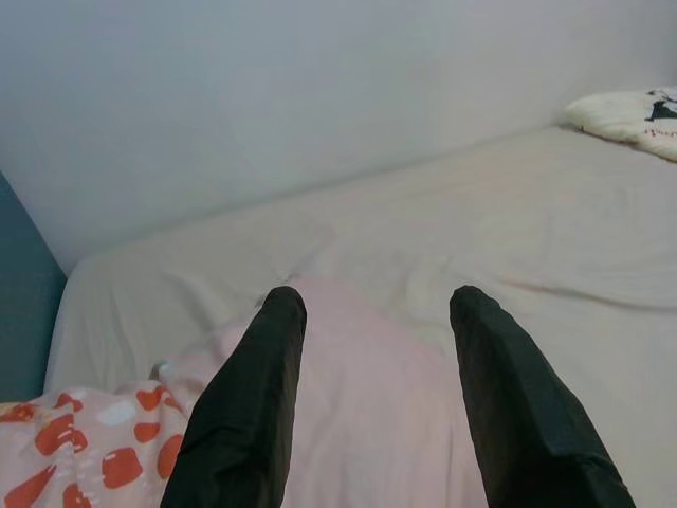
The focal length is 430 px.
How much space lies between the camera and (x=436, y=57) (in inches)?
38.61

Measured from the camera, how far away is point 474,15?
0.967 metres

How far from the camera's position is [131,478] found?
309 millimetres

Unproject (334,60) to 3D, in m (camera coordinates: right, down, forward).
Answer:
(-0.015, -0.402, 0.891)

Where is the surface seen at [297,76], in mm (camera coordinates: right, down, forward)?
(-90, -362, 876)

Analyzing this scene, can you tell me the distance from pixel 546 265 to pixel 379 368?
446 mm

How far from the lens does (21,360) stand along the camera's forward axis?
0.600 metres

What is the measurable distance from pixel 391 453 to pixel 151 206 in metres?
0.735

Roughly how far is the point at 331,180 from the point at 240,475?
3.232 feet

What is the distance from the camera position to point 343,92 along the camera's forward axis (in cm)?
93.0

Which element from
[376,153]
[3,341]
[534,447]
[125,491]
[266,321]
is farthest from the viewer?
[376,153]

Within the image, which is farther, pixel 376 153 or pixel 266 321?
pixel 376 153

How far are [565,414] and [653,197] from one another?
1.021 metres

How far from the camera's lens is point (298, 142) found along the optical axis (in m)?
0.943

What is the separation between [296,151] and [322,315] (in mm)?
562

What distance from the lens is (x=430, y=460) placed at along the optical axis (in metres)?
0.353

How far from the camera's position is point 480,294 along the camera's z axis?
9.9cm

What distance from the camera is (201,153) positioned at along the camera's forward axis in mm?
873

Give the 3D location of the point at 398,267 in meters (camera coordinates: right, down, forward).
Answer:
(0.098, 0.022, 0.752)

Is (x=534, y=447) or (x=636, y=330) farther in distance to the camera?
(x=636, y=330)

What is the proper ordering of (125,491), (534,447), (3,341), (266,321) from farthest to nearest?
(3,341) → (125,491) → (266,321) → (534,447)

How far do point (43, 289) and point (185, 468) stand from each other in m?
0.850

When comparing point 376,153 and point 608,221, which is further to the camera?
point 376,153
